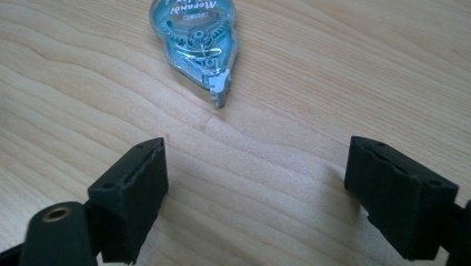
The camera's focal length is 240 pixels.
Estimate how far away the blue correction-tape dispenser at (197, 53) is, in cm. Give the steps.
True size: about 3.8 cm
Edge pixels: (166, 53), (236, 53)
Apparent size = 236 - 166 = 70 px
Distance from the camera = focal length * true size / apparent size = 240 * 3.8 / 70 = 13.0 cm
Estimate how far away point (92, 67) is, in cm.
13.8
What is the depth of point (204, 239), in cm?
9.3
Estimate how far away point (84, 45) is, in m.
0.146
